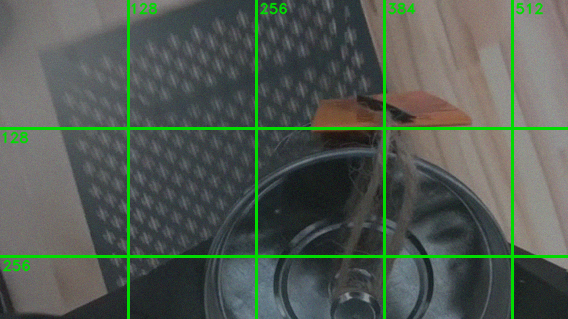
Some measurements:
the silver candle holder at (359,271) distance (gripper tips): 2.5 centimeters.
